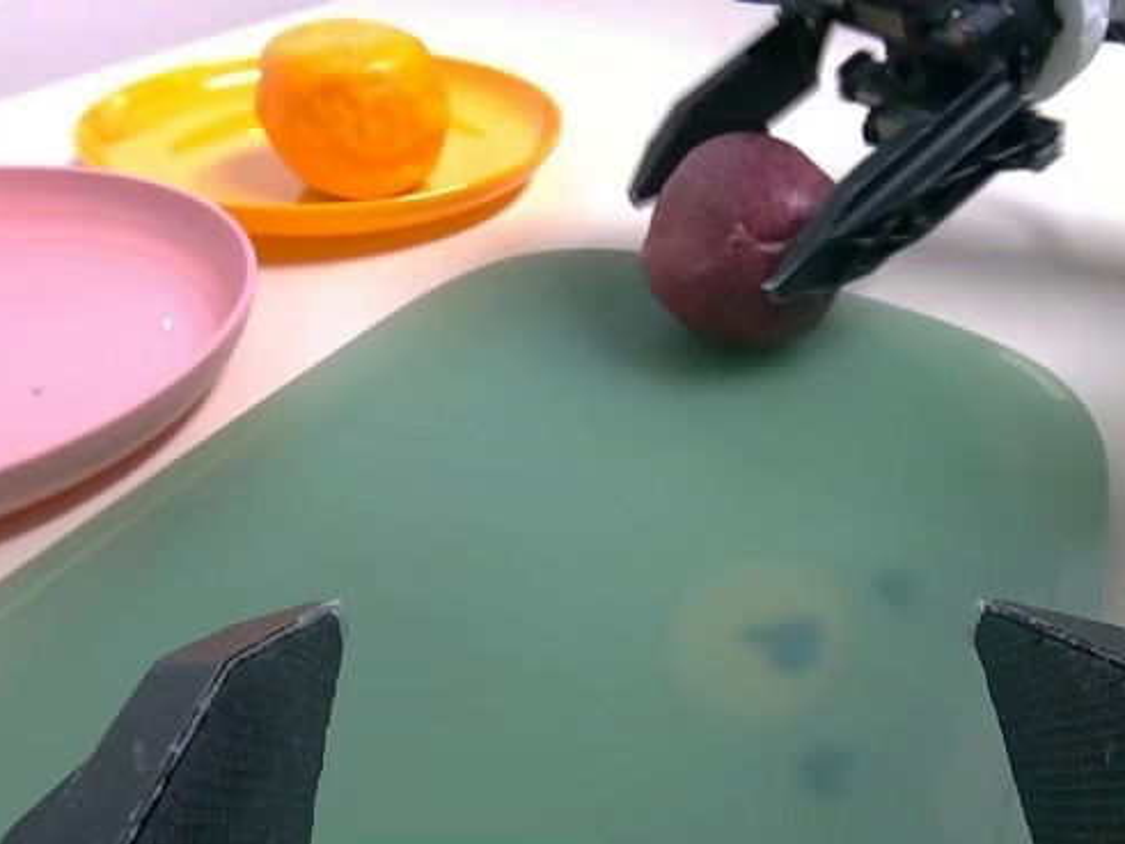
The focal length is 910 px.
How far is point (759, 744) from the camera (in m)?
0.17
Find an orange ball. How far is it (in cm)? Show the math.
Location: (351, 92)
Endpoints: (257, 108), (447, 108)
Apparent span = 447 - 257 = 190 px
Physical span ≈ 6.9 cm
Distance = focal length × physical span / apparent span = 910 × 6.9 / 190 = 33.0 cm
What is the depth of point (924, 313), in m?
0.29
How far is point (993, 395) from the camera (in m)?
0.25
